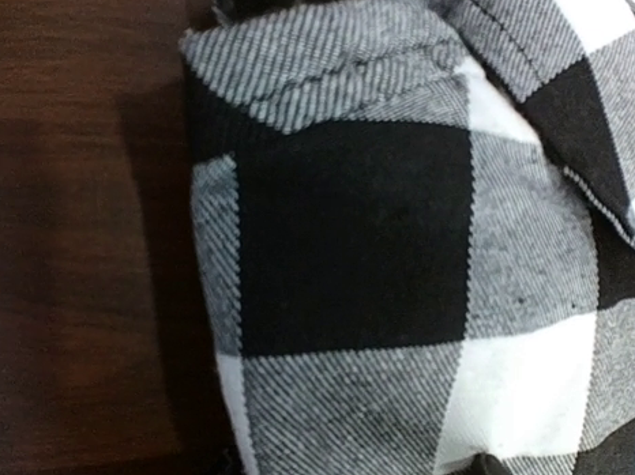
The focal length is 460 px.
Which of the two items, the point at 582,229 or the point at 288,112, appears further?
the point at 582,229

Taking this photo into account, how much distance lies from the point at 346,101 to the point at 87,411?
7.9 cm

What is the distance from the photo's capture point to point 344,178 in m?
0.066

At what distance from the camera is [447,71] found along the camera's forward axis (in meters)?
0.069

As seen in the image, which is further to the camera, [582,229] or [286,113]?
[582,229]

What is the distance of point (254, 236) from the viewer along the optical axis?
0.066 metres

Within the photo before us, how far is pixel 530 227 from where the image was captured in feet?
0.254

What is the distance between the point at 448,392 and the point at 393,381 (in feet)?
0.040

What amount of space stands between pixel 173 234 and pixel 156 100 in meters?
0.027

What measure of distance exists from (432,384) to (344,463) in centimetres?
2.0

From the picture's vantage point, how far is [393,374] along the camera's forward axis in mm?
71

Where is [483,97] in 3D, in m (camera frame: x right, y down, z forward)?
(0.028, -0.024, 0.072)

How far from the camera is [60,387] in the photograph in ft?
0.265

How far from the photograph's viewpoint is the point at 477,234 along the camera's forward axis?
7.3 centimetres

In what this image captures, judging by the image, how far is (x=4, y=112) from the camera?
0.074m

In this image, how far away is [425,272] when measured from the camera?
7.1cm

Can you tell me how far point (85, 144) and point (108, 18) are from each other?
2.7cm

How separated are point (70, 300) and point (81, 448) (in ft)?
0.106

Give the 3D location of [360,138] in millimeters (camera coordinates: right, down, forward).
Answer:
(6, -14, 65)

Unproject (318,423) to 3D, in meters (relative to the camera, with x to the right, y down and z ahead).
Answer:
(0.000, 0.029, 0.067)
